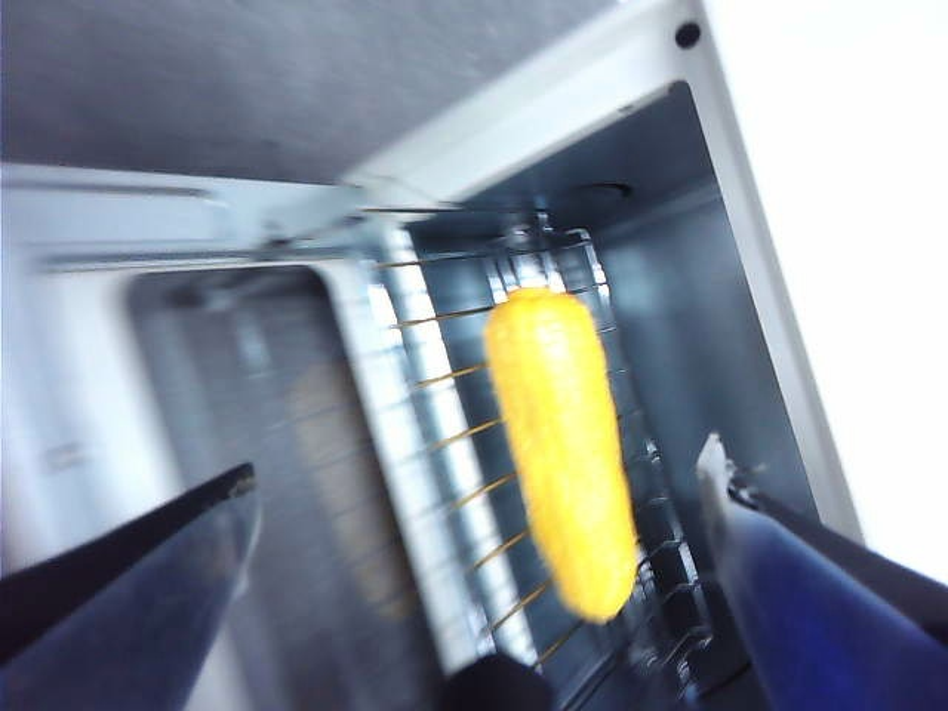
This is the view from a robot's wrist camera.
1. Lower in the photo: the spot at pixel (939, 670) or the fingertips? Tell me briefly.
The spot at pixel (939, 670) is lower in the photo.
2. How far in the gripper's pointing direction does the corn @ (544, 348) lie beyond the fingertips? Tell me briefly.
12.4 cm ahead.
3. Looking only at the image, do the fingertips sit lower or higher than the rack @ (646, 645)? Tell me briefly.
In the image, the fingertips appear higher than the rack @ (646, 645).
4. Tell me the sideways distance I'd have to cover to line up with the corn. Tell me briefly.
Maybe 2.3 cm to the right.
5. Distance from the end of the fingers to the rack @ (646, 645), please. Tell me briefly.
About 6.4 cm straight-line.
